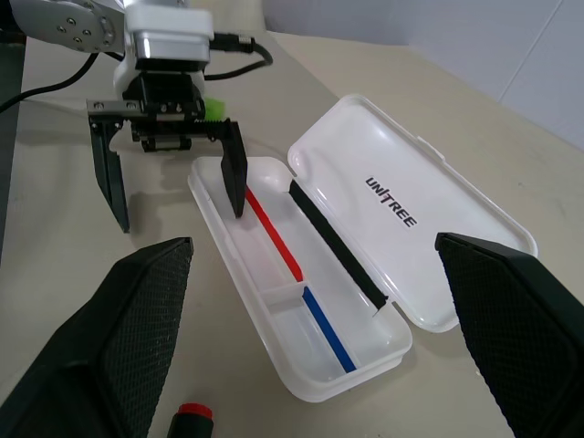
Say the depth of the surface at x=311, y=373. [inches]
8.3

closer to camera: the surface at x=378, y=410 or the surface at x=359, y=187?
surface at x=378, y=410

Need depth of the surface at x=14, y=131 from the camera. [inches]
12.2

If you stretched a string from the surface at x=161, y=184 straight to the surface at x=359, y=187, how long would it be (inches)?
6.3

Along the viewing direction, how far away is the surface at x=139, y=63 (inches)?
9.0

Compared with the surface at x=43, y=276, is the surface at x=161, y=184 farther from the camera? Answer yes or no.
yes

